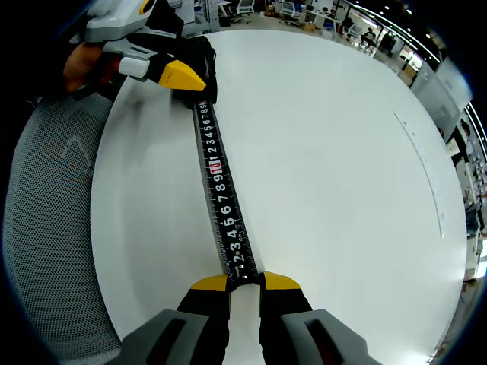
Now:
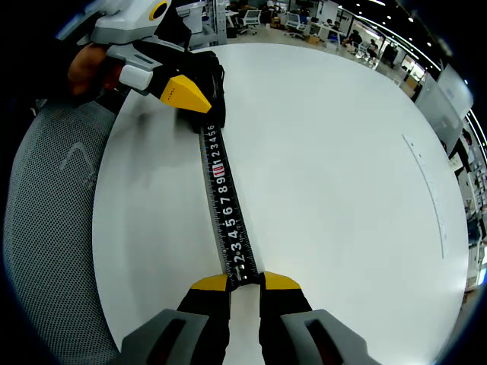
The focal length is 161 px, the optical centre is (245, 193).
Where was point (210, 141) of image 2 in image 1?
[203, 116]
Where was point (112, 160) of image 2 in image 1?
[109, 144]
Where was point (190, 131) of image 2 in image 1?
[184, 108]
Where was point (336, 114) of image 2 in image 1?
[327, 94]
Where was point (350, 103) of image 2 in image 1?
[342, 85]
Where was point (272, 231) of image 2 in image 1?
[265, 199]
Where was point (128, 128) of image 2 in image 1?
[125, 113]
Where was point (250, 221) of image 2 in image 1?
[243, 189]
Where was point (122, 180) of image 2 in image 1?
[120, 161]
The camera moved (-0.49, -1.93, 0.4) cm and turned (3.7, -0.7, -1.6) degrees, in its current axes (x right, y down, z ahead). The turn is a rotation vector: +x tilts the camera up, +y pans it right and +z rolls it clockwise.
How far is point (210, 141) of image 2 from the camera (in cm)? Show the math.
In image 1: (203, 116)
Lens distortion: too large to triangulate
Depth ≈ 15.1 cm
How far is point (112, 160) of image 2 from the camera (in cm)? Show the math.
In image 1: (109, 144)
Lens distortion: too large to triangulate
Depth ≈ 17.1 cm
